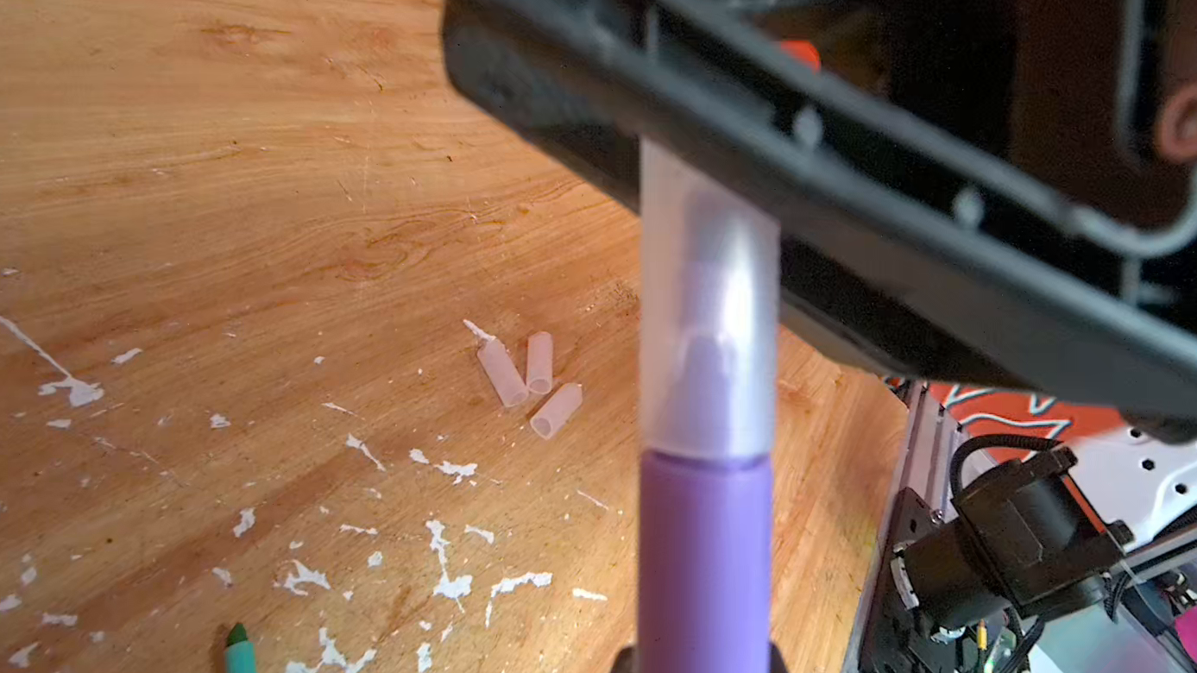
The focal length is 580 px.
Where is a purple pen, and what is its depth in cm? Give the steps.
Location: (725, 518)
Opposite edges: (640, 509), (771, 510)
Size in the image = √((771 − 640)² + (510 − 509)²) = 131 px
Real size ≈ 1.4 cm
Depth = focal length × real size / size in the image = 580 × 1.4 / 131 = 6.2 cm
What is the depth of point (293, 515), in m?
0.239
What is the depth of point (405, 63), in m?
0.485
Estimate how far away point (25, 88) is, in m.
0.282
